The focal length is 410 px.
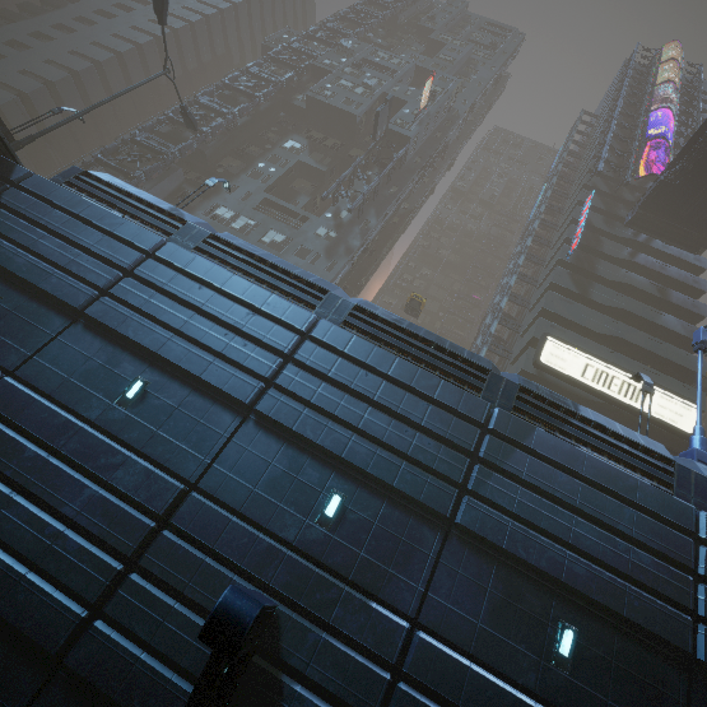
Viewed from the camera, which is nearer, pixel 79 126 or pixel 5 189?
pixel 5 189

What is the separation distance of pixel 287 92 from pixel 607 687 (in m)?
52.9

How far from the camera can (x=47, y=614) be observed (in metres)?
8.70

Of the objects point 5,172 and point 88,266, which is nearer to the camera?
point 88,266

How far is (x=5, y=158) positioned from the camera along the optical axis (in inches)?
602

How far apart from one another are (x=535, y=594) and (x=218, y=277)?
12491 millimetres

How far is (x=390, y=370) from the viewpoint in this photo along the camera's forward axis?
40.1 feet

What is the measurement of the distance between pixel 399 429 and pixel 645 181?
1751 inches

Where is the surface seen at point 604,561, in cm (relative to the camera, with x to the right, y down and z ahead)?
(620, 509, 1003)

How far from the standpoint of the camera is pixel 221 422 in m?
11.2

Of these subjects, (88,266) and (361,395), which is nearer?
(361,395)

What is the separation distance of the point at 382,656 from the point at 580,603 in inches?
192

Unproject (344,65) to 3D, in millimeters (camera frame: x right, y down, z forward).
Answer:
(-961, -32532, 44473)

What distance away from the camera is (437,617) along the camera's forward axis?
9.36 metres

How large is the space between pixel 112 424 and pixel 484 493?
9.77 metres

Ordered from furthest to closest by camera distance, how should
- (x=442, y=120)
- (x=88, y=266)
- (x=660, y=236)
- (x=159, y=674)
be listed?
(x=442, y=120) > (x=660, y=236) > (x=88, y=266) > (x=159, y=674)

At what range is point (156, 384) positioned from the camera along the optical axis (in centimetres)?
1157

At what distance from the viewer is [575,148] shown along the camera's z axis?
63787mm

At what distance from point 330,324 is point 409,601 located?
25.1 ft

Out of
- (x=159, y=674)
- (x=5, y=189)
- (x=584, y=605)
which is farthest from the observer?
(x=5, y=189)

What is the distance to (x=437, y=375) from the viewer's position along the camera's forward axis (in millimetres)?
12759

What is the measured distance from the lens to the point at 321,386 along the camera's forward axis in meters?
11.7

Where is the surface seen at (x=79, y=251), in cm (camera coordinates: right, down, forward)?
(-883, -333, 1346)
